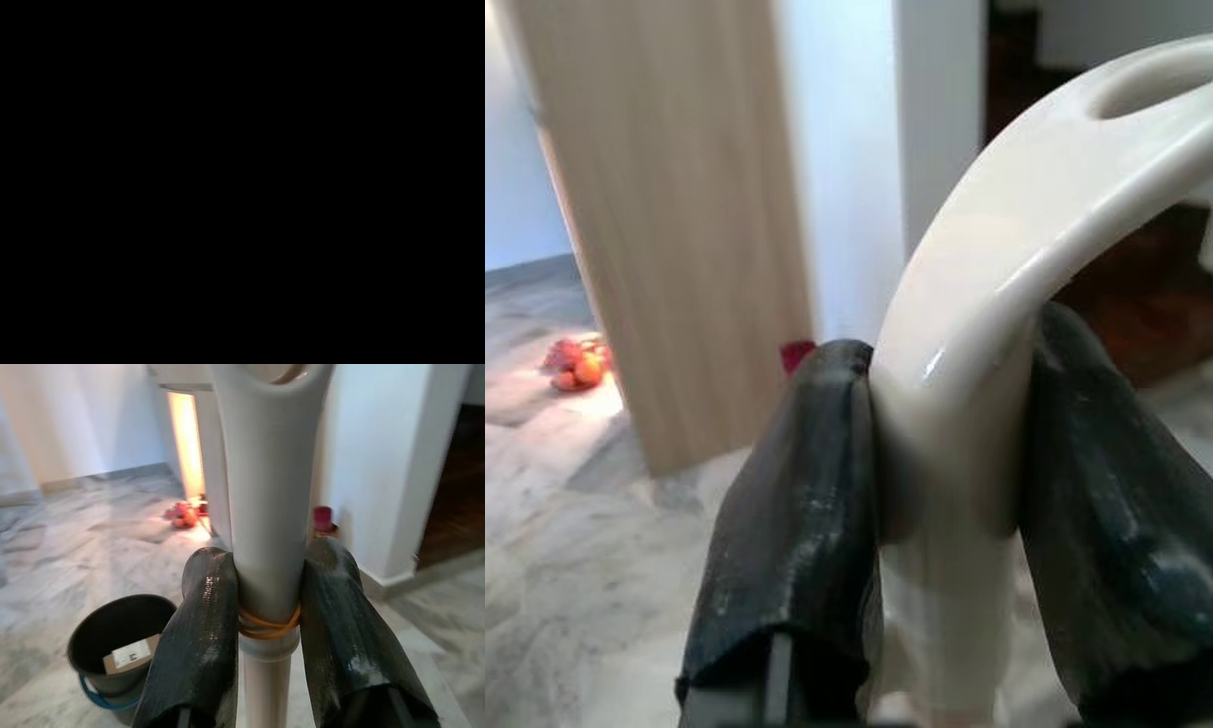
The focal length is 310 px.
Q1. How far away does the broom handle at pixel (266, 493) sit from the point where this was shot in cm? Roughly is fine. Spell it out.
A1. seven centimetres

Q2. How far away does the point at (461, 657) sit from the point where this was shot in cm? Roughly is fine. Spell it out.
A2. ninety-seven centimetres

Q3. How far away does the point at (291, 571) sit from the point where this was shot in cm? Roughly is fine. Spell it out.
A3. eight centimetres

